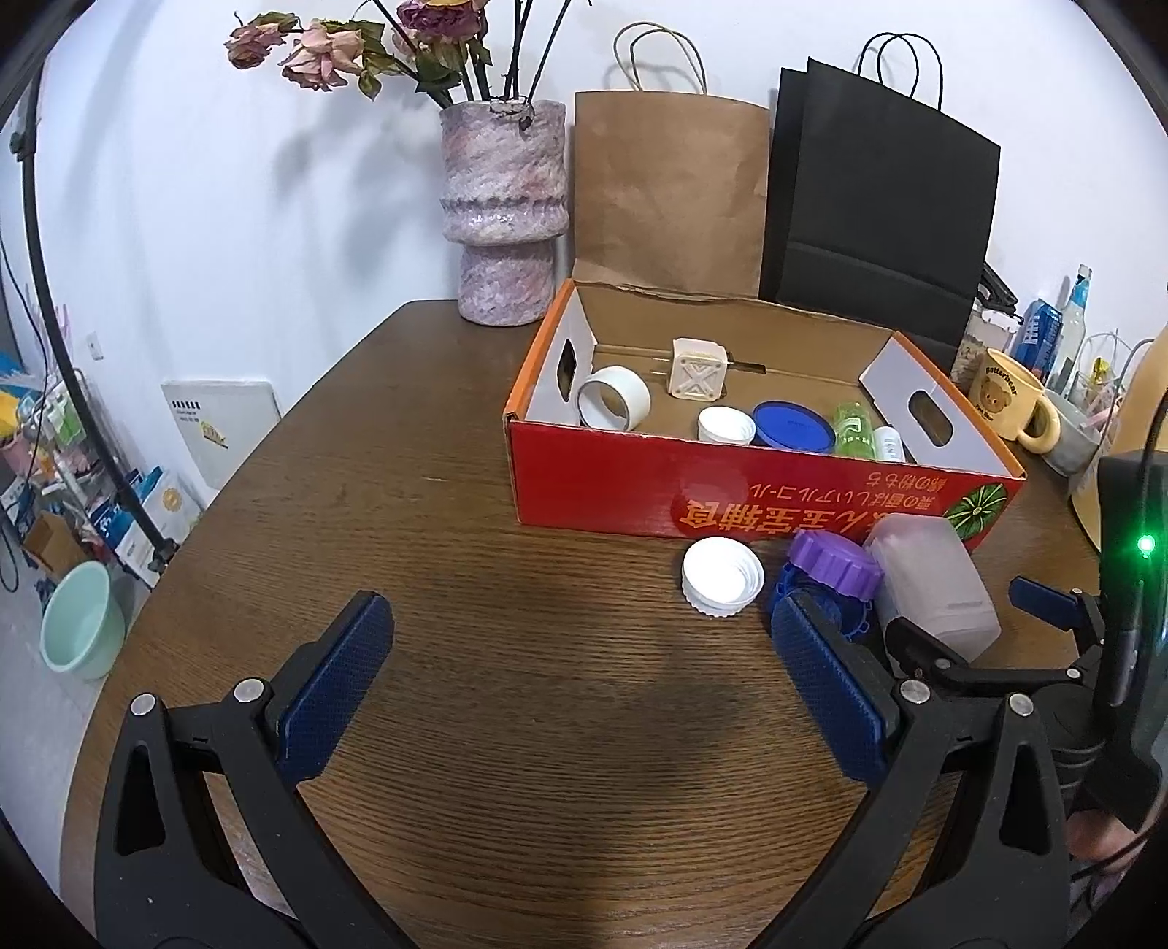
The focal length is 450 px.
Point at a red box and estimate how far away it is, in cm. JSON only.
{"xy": [731, 504], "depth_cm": 21.5}
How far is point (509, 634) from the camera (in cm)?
19.2
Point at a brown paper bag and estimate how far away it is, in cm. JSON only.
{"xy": [669, 198], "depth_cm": 38.7}
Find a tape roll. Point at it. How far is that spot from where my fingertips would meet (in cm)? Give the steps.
Where the fingertips would meet: at (580, 581), depth: about 13.1 cm
Tape roll: at (614, 398), depth: about 29.6 cm
Forward = object depth - fingertip depth = 29.6 - 13.1 = 16.5 cm
Right of the fingertips: about 2.2 cm
Down from the fingertips: about -7.8 cm
Distance = sqrt(forward^2 + right^2 + down^2) = sqrt(16.5^2 + 2.2^2 + (-7.8)^2) = 18.4 cm
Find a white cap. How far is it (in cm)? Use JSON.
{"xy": [721, 577], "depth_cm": 20.0}
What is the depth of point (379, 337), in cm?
44.0
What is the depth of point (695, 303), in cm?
36.9
